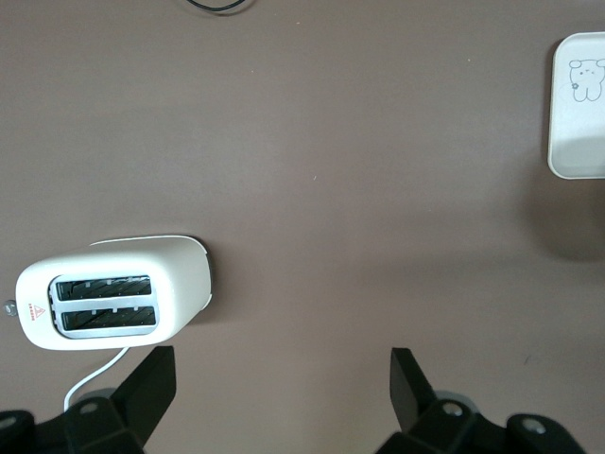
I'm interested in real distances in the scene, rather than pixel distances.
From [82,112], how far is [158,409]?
2.063 ft

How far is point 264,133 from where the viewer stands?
0.601m

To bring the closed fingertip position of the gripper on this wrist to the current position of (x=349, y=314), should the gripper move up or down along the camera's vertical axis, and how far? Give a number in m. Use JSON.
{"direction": "down", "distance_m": 0.081}

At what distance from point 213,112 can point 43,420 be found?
63.8 centimetres

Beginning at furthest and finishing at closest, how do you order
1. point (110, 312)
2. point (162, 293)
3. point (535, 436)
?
point (110, 312), point (162, 293), point (535, 436)

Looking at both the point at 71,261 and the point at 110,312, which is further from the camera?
the point at 110,312

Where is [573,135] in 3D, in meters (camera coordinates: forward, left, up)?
(0.579, -0.427, 0.152)

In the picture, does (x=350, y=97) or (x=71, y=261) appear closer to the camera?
(x=71, y=261)

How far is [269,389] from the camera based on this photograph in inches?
25.47

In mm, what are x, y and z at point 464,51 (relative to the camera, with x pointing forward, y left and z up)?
(577, -253, 285)

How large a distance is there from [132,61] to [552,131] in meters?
0.689

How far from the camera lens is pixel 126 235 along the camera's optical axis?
2.057ft

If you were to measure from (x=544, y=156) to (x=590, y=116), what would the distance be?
0.088 m

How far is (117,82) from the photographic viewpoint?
1.969ft

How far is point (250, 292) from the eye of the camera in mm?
630

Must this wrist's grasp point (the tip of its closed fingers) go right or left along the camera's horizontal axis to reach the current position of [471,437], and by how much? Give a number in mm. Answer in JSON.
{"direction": "right", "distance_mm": 54}

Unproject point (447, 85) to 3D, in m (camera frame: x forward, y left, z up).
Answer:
(0.583, -0.228, 0.233)

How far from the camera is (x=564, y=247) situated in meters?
0.603

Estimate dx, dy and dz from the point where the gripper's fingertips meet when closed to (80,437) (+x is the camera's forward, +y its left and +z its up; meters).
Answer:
(-0.070, 0.048, 0.009)

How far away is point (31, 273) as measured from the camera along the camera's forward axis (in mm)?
477

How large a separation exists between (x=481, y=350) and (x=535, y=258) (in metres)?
0.180

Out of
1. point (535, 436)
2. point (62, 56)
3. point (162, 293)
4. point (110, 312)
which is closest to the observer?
point (535, 436)

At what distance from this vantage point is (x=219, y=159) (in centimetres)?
60.8

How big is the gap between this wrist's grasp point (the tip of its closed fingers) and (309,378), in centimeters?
51.7

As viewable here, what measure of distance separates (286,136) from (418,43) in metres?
0.255

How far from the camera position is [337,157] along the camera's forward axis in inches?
23.67
